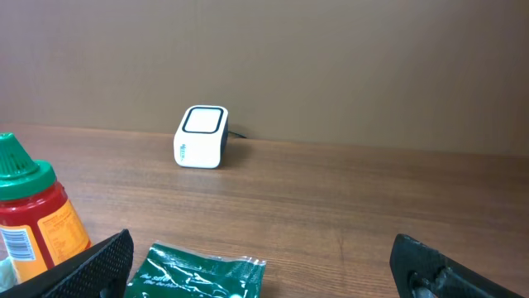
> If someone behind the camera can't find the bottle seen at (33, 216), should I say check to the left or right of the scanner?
Left.
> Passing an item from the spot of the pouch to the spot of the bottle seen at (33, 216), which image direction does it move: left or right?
Left.
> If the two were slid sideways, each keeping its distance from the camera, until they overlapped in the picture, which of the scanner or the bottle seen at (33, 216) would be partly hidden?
The scanner.
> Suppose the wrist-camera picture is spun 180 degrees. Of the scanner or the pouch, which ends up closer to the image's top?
The pouch.
